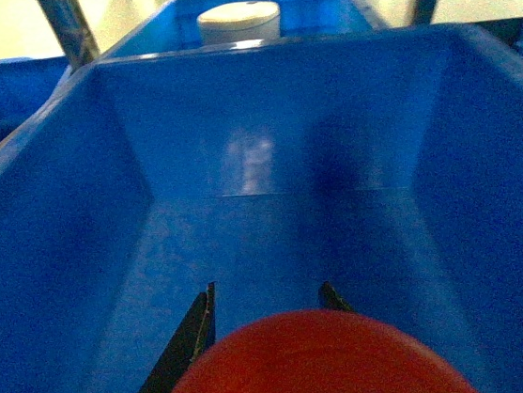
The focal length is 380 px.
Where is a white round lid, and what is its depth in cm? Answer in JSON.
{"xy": [238, 20], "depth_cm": 62.7}
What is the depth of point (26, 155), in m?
0.263
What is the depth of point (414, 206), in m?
0.395
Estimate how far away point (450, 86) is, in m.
0.313
